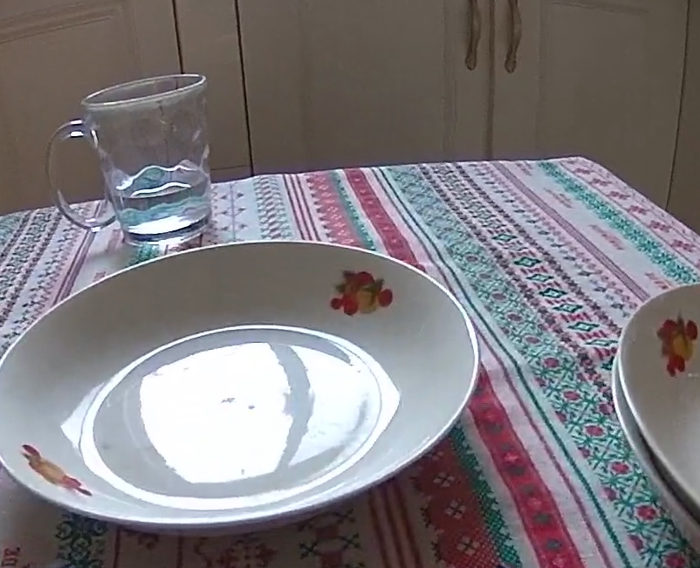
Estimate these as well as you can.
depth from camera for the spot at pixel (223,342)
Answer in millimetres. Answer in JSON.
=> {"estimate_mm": 288}
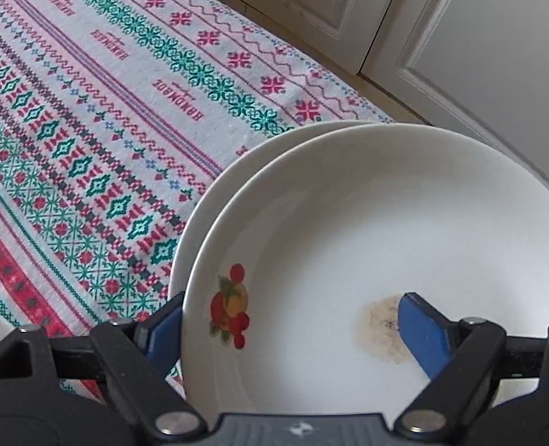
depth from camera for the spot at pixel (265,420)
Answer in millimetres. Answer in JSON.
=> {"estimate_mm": 64}
